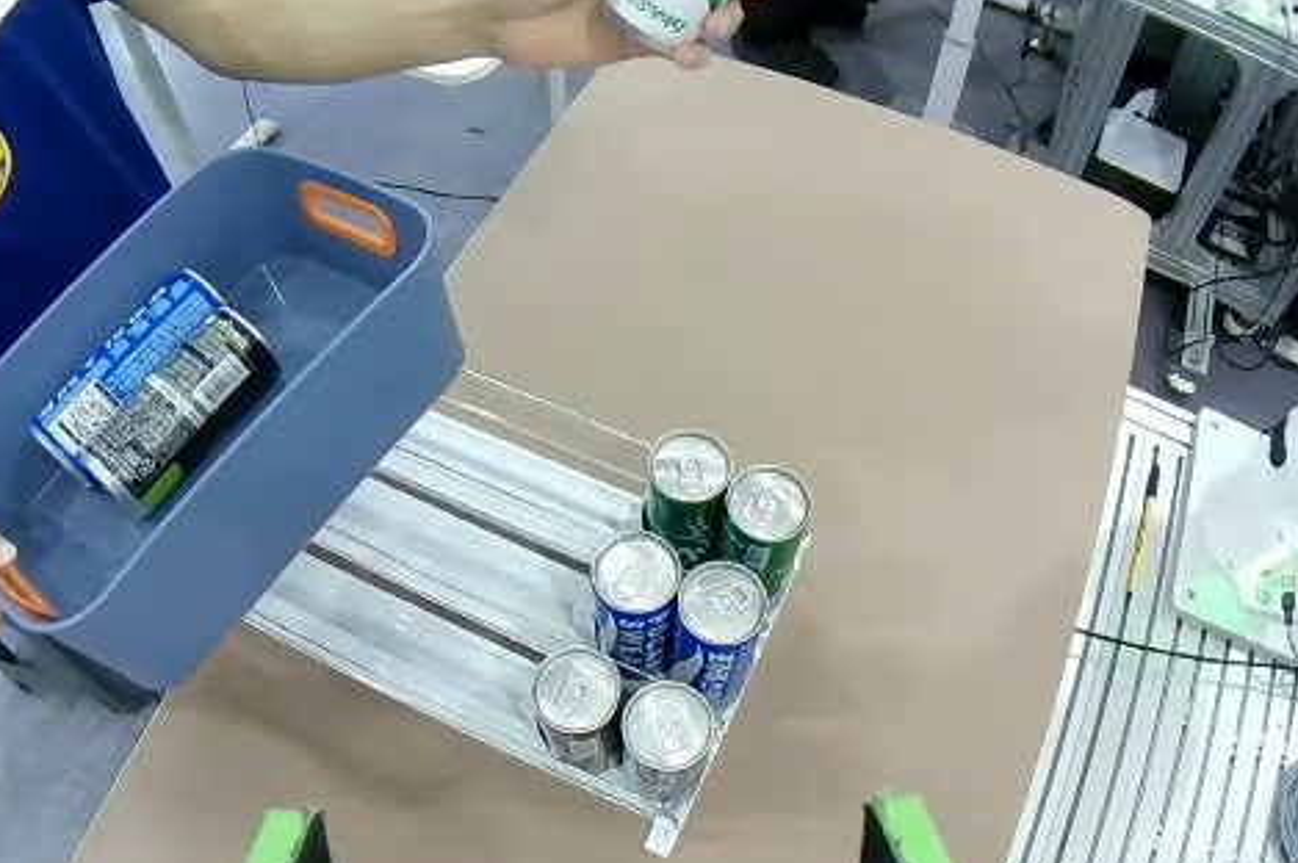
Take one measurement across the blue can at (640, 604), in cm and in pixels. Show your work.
Real span ≈ 4.4 cm
Edges: (596, 604), (673, 604)
Span in pixels = 673 - 596 = 77 px
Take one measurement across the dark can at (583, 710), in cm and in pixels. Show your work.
Real span ≈ 4.7 cm
Edges: (534, 708), (617, 712)
Span in pixels = sqrt((617 - 534)^2 + (712 - 708)^2) = 83 px
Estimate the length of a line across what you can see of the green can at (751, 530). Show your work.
Real span ≈ 4.8 cm
Edges: (723, 527), (803, 536)
Span in pixels = sqrt((803 - 723)^2 + (536 - 527)^2) = 81 px
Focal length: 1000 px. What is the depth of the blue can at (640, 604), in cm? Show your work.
Depth = focal length * real span / span in pixels = 1000 * 4.4 / 77 = 57.1 cm
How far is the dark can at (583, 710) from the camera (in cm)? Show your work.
Depth = focal length * real span / span in pixels = 1000 * 4.7 / 83 = 56.6 cm
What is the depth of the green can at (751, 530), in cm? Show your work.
Depth = focal length * real span / span in pixels = 1000 * 4.8 / 81 = 59.3 cm
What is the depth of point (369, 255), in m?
0.551
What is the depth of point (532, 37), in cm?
51.4
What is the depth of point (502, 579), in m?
0.718
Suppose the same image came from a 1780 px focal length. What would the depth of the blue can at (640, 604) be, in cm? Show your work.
Depth = focal length * real span / span in pixels = 1780 * 4.4 / 77 = 101.7 cm
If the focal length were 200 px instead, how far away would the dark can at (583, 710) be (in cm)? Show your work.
Depth = focal length * real span / span in pixels = 200 * 4.7 / 83 = 11.3 cm
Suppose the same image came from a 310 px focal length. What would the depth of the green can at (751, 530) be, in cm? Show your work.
Depth = focal length * real span / span in pixels = 310 * 4.8 / 81 = 18.4 cm
